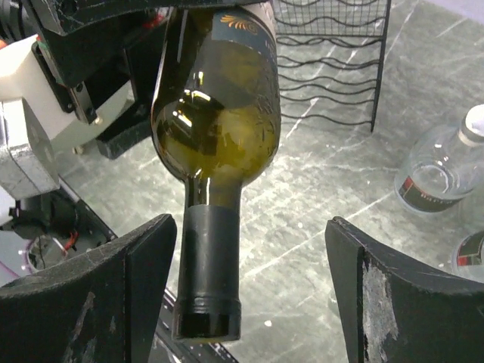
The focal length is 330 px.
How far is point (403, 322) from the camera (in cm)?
6.5
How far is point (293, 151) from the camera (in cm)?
58.0
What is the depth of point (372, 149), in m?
0.552
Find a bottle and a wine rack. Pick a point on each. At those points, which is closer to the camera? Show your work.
Bottle: pixel (447, 166), depth ≈ 37.4 cm
Wine rack: pixel (331, 30), depth ≈ 63.6 cm
Depths: 37.4 < 63.6
Closer: bottle
